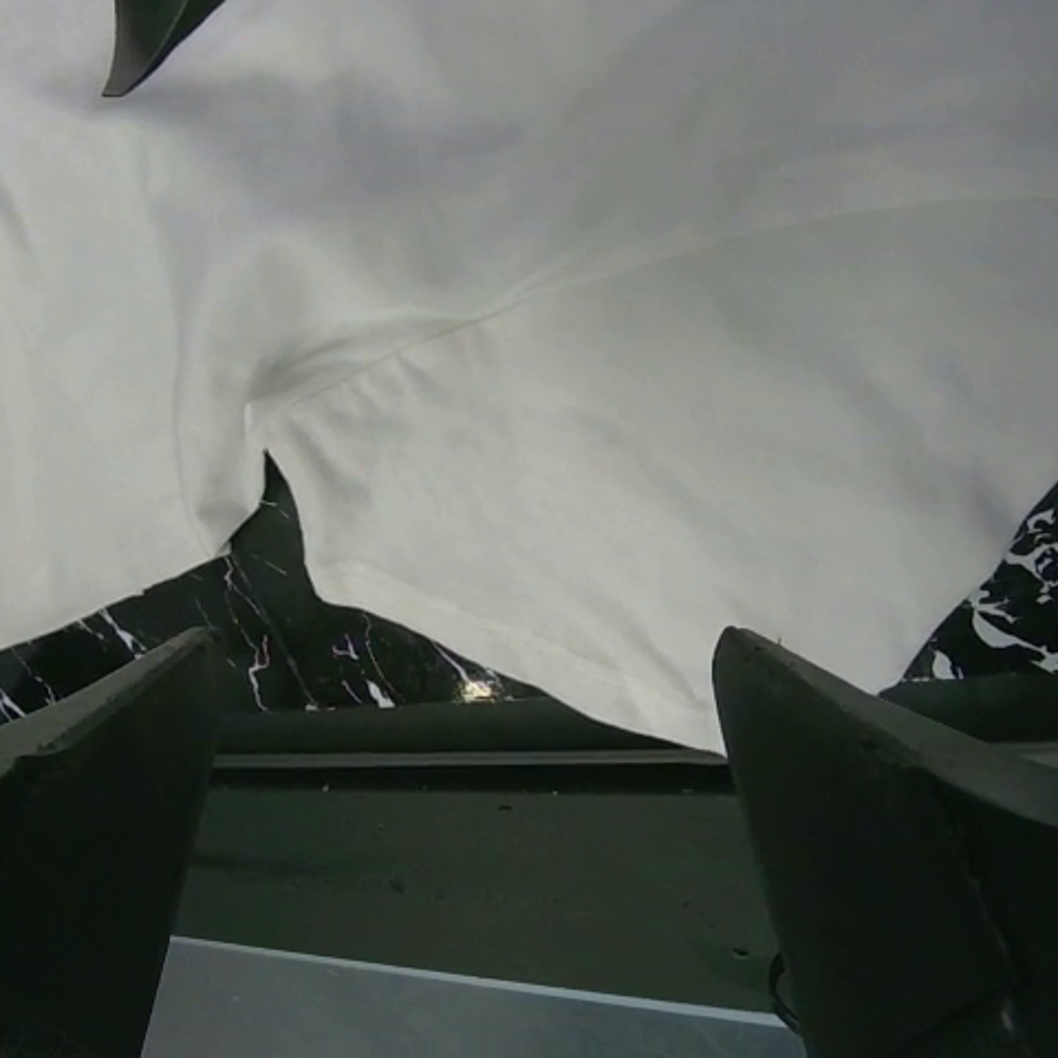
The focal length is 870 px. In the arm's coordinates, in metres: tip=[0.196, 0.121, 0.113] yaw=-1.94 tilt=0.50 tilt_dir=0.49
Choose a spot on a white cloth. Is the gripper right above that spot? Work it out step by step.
White cloth: pixel (649, 325)
Going straight down, the gripper lands at: (620, 421)
Error right in the picture: about 0.006 m
Error up in the picture: about 0.027 m
Picture right, in the arm's axes = (cos(yaw), sin(yaw)) = (cos(-1.94), sin(-1.94)) = (-0.361, -0.933)
Picture up, in the arm's axes = (-sin(yaw), cos(yaw)) = (0.933, -0.361)
Move = error right * picture right + error up * picture up = 0.006 * (-0.361, -0.933) + 0.027 * (0.933, -0.361) = (0.023, -0.015) m
New position = tip + move = (0.196, 0.121) + (0.023, -0.015) = (0.219, 0.106) m
Length of the move = sqrt(0.023^2 + (-0.015)^2) = 0.027 m
Lined up (within 0.02 m)? 0.027 >= 0.02, so no
